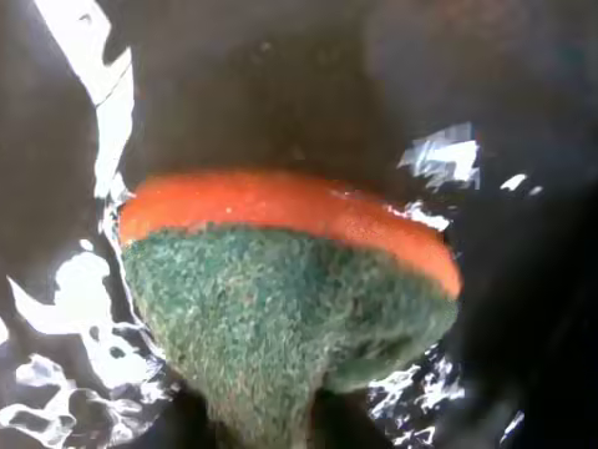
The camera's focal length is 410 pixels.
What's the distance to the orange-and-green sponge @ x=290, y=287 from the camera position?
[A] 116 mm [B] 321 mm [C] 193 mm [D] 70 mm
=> [D] 70 mm
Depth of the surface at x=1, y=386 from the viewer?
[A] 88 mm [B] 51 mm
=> [A] 88 mm
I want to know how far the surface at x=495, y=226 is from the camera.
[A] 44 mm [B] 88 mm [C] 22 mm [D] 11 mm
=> [B] 88 mm
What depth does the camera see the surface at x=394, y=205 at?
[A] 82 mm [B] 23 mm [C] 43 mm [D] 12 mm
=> [A] 82 mm
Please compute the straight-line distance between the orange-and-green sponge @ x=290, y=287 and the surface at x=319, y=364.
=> 15 mm
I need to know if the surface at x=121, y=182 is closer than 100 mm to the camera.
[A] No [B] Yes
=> [B] Yes
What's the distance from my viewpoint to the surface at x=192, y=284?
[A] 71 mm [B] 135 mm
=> [A] 71 mm
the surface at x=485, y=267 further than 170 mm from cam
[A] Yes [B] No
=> [B] No
